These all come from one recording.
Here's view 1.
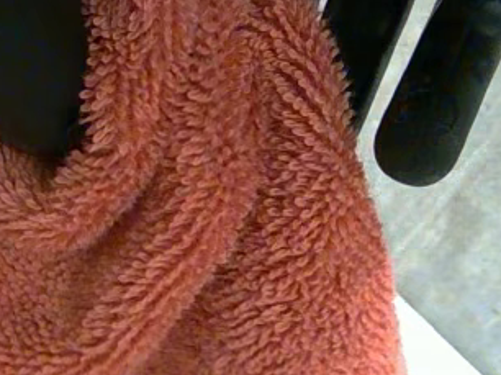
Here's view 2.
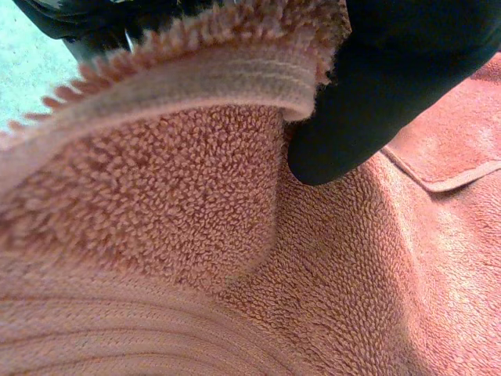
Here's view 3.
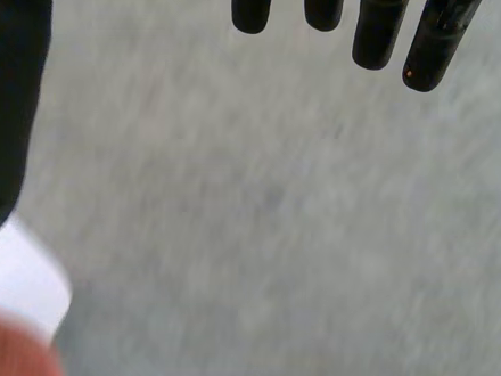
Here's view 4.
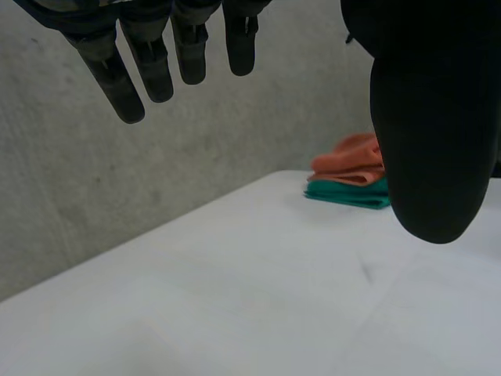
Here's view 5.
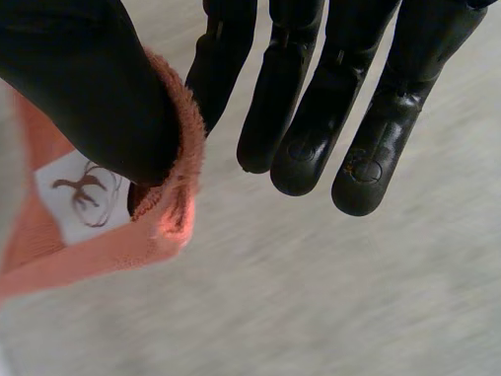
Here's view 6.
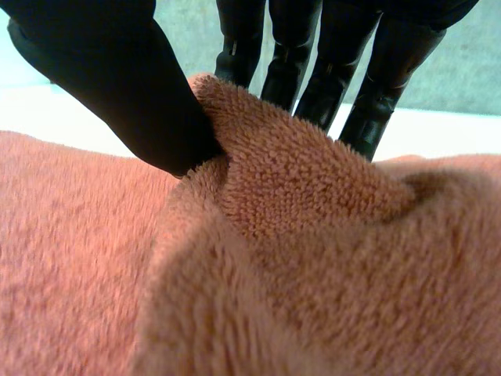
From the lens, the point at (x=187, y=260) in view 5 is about 523 mm away.
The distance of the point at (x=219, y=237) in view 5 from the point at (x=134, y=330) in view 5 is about 170 mm.
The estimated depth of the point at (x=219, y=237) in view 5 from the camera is 529 mm.
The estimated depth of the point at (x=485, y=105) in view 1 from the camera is 621 mm.
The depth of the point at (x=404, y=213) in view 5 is 540 mm.
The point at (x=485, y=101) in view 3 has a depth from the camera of 563 mm.
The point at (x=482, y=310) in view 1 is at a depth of 634 mm.
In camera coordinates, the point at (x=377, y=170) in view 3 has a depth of 573 mm.
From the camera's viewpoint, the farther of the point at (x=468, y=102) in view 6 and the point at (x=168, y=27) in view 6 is the point at (x=168, y=27) in view 6.
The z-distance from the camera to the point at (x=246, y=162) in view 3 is 555 mm.
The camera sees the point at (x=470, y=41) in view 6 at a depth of 398 mm.
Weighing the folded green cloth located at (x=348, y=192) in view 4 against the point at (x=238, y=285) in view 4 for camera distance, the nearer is the point at (x=238, y=285) in view 4.
